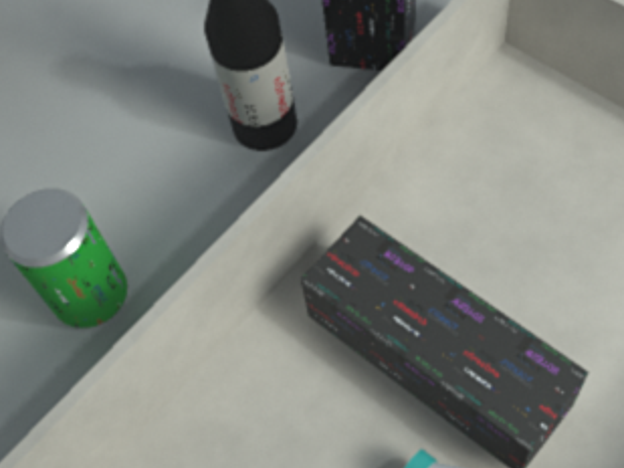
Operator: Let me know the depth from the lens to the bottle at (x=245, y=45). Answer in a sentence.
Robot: The camera depth at the bottle at (x=245, y=45) is 0.744 meters.
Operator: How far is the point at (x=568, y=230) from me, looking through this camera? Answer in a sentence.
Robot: The point at (x=568, y=230) appears at a camera distance of 0.799 meters.
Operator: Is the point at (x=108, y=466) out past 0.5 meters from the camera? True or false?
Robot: true
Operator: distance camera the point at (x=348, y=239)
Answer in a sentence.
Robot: In this image, the depth of the point at (x=348, y=239) is roughly 0.739 meters.
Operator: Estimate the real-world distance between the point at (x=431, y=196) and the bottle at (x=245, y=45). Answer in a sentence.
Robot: The actual distance between the point at (x=431, y=196) and the bottle at (x=245, y=45) is close to 0.208 meters.
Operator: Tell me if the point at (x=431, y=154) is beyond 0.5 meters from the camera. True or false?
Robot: true
